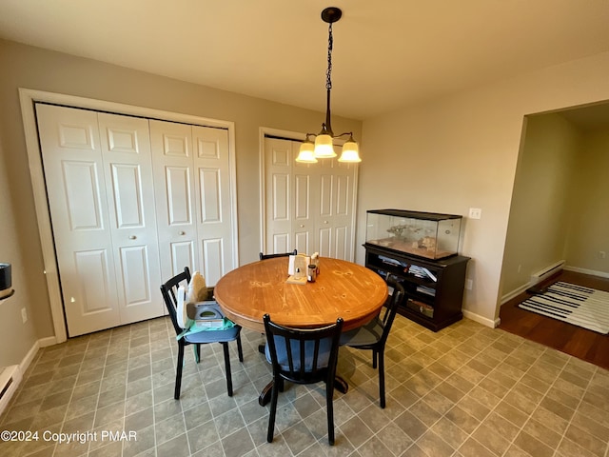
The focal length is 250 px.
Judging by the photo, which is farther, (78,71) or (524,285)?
(524,285)

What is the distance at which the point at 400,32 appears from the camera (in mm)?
1699

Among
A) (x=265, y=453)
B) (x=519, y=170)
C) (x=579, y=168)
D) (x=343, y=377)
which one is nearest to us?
(x=265, y=453)

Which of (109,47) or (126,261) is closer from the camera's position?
(109,47)

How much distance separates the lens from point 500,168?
96.9 inches

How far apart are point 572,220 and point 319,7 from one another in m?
5.82

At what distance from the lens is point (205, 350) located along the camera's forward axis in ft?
7.31

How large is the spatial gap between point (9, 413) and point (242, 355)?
4.76 feet

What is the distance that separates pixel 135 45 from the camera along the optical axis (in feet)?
6.27

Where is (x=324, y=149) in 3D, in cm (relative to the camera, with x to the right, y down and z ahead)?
(13, -52, 163)

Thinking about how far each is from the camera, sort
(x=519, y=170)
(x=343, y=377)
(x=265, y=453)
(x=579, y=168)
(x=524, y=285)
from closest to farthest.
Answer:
(x=265, y=453) < (x=343, y=377) < (x=519, y=170) < (x=524, y=285) < (x=579, y=168)

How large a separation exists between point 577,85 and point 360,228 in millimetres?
2780

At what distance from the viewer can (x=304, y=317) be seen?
136 cm

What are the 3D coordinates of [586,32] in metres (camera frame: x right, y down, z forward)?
(1.90, -1.32, 1.65)

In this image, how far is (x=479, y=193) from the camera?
2.64m

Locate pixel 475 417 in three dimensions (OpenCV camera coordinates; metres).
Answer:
(1.11, 1.22, 1.59)

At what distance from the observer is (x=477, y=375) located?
195 centimetres

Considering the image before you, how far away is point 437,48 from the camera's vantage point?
188cm

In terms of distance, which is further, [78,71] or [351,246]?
[351,246]

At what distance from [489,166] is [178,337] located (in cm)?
322

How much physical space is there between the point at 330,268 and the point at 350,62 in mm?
1798

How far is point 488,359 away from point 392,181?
2.33 meters

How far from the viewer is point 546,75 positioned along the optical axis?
2145 millimetres
